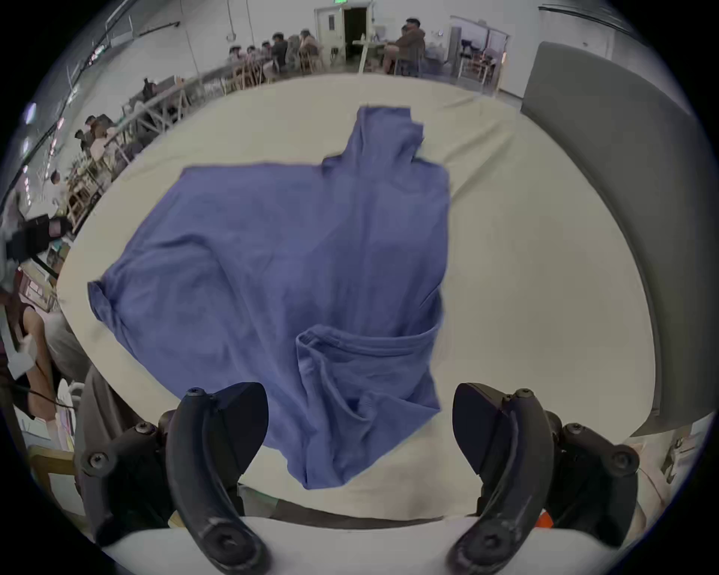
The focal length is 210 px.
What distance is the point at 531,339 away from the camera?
0.535 ft

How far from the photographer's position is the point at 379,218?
0.220 m

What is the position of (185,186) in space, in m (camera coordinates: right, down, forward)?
(-0.335, -0.195, 0.288)

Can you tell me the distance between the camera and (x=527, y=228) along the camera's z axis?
0.227m

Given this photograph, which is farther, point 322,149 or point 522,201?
point 322,149

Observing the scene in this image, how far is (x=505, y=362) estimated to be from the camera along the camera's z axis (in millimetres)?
157

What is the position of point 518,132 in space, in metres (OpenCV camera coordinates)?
(0.495, -0.483, 0.420)

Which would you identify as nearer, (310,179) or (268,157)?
(310,179)

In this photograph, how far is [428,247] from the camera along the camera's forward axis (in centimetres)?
20.6

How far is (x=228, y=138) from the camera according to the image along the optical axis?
375 millimetres

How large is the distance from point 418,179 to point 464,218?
0.261 ft

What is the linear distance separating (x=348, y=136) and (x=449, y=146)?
0.187m

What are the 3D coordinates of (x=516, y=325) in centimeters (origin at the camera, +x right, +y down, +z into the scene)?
(15.5, 3.8, 17.0)

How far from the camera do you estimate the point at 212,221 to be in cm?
23.0

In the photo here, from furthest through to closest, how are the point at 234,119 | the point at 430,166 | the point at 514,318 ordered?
1. the point at 234,119
2. the point at 430,166
3. the point at 514,318

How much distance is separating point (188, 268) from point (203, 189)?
163 millimetres

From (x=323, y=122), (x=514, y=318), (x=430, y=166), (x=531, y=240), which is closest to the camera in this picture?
(x=514, y=318)

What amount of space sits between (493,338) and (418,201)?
168mm

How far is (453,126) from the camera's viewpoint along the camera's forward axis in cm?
37.1

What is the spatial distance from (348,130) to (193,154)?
406 millimetres

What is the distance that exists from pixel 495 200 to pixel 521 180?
12.5cm

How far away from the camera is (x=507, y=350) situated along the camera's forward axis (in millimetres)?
161

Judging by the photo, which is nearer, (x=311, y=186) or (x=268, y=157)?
(x=311, y=186)
